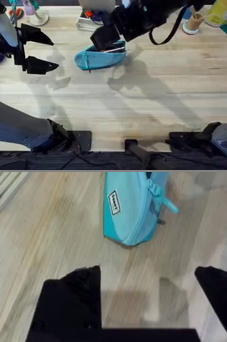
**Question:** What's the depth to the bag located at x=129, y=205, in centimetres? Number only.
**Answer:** 27.5

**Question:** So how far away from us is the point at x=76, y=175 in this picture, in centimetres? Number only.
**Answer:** 35.4

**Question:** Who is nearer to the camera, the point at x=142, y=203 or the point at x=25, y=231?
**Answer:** point at x=142, y=203

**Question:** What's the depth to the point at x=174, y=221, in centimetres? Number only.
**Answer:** 34.6

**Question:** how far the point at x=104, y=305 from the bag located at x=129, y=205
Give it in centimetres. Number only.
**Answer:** 14.9

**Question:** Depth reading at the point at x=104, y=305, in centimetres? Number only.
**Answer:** 31.1

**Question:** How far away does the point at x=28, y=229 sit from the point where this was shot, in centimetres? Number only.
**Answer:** 32.9

